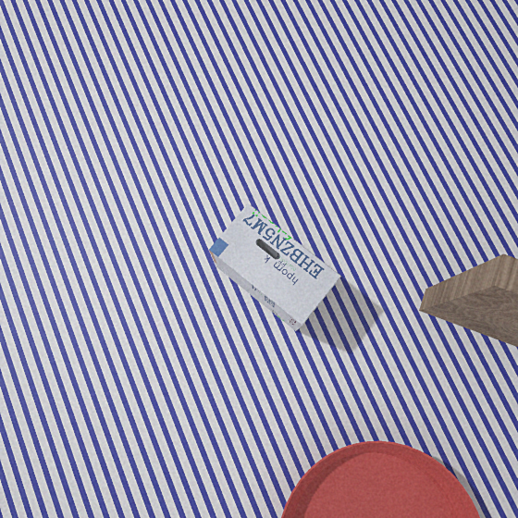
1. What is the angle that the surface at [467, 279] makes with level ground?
90 deg
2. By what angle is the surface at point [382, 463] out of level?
0 deg
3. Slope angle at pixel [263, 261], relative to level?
0 deg
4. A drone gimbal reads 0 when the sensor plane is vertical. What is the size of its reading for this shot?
78 deg
